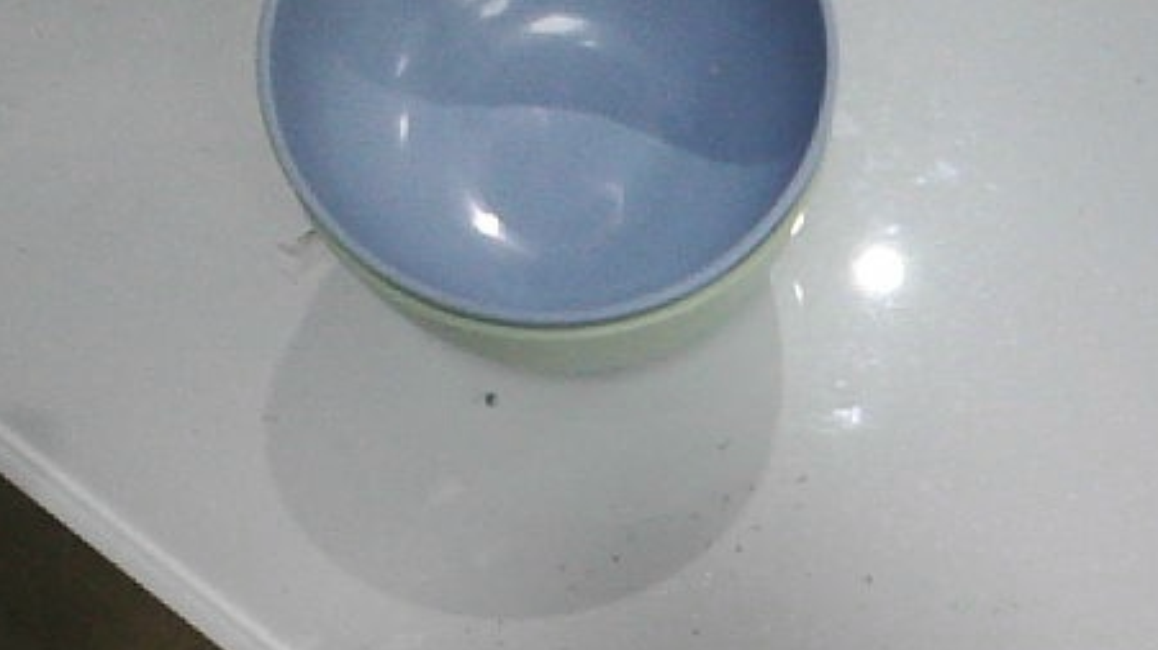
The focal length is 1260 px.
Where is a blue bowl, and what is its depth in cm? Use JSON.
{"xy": [550, 122], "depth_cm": 36.3}
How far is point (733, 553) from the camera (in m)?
0.33
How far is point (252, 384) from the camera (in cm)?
35.1
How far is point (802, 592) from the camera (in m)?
0.33
